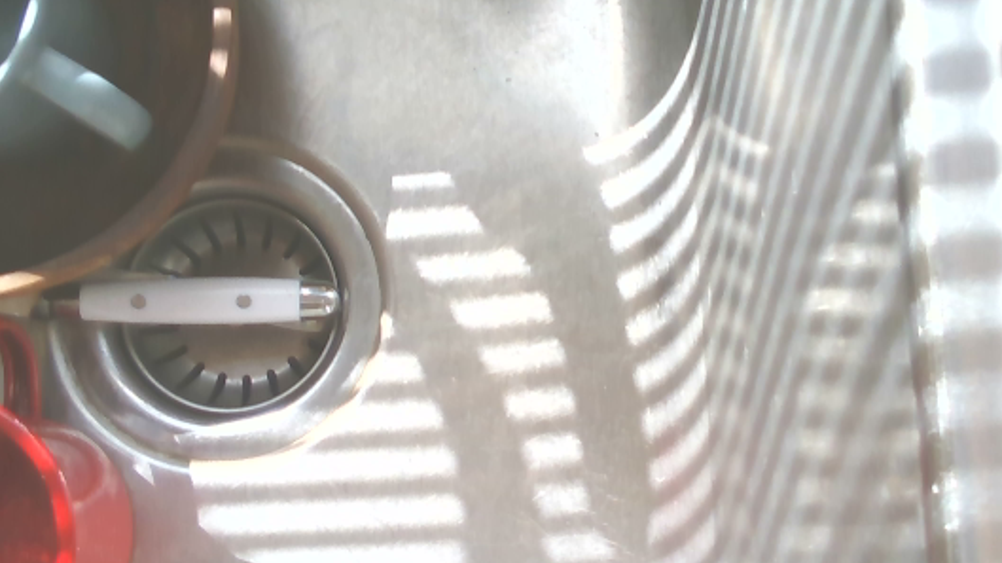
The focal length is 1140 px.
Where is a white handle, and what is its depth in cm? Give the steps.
Location: (188, 302)
Edges: (76, 298), (338, 301)
Apparent span = √((338 - 76)² + (301 - 298)²) = 262 px
Actual span ≈ 8.7 cm
Distance = focal length × actual span / apparent span = 1140 × 8.7 / 262 = 37.9 cm
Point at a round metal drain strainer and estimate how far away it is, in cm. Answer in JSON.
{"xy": [235, 381], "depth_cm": 42.3}
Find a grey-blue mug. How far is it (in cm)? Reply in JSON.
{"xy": [44, 71], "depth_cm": 31.7}
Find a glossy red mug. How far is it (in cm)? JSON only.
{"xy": [91, 533], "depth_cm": 33.9}
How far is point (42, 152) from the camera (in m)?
0.370
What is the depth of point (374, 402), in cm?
39.4
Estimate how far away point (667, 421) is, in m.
0.390
